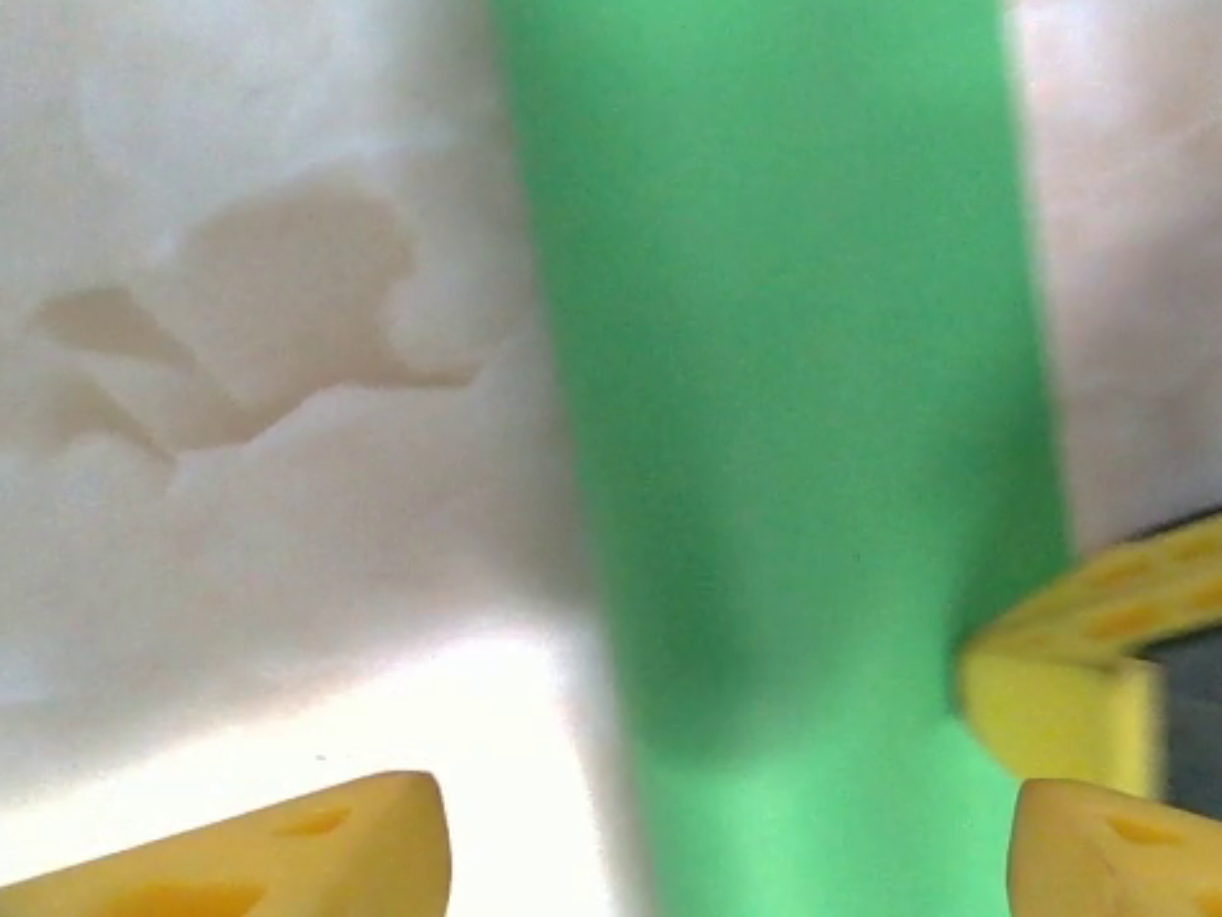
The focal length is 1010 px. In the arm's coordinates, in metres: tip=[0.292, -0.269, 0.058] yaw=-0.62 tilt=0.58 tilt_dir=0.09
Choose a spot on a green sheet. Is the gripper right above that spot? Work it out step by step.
Green sheet: pixel (756, 65)
Going straight down, the gripper lands at: (571, 682)
Error right in the picture ≈ 0.025 m
Error up in the picture ≈ 0.083 m
Picture right, in the arm's axes = (cos(yaw), sin(yaw)) = (cos(-0.62), sin(-0.62)) = (0.814, -0.581)
Picture up, in the arm's axes = (-sin(yaw), cos(yaw)) = (0.581, 0.814)
Move = error right · picture right + error up · picture up = 0.025 · (0.814, -0.581) + 0.083 · (0.581, 0.814) = (0.069, 0.053) m
Goal = tip + move = (0.292, -0.269) + (0.069, 0.053) = (0.361, -0.216) m
Length of the move = √(0.069² + 0.053²) = 0.087 m
Lined up (within 0.02 m)? 0.087 ≥ 0.02, so no
